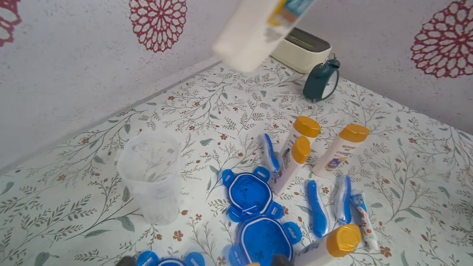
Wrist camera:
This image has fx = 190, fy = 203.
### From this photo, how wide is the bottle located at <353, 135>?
About 3.9 centimeters.

